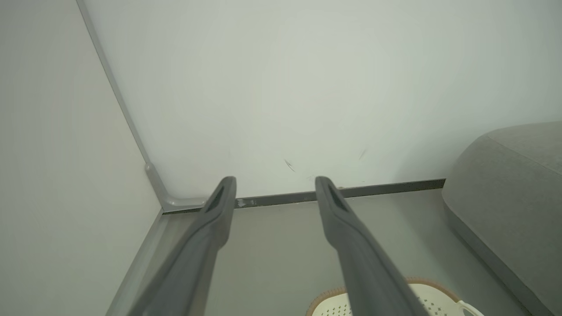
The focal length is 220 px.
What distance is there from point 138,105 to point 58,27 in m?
0.265

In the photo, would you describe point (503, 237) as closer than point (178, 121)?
Yes

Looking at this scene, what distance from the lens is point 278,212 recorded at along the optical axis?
0.872 metres

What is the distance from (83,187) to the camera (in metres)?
0.514

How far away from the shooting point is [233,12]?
1.865ft

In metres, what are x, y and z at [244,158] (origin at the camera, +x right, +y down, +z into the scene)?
(-0.139, -0.034, 0.808)

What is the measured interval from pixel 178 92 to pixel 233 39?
0.244 meters

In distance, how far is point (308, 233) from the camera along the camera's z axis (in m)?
0.767

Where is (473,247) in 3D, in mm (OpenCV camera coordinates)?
(563, 234, 599)

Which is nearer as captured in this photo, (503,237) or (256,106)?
(503,237)

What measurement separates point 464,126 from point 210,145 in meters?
0.926

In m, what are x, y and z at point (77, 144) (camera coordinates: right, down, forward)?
(-0.511, -0.058, 0.512)

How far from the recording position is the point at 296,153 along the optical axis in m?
0.801

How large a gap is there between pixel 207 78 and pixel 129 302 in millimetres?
697

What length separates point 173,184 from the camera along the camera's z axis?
863 millimetres

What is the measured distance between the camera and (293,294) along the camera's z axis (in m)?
0.591

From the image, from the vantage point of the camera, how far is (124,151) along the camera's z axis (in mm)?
680

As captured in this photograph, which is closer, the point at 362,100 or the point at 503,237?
the point at 503,237

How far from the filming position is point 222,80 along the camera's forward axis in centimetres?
66.0

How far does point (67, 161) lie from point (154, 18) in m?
0.439

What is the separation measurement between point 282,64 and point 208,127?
1.063 ft
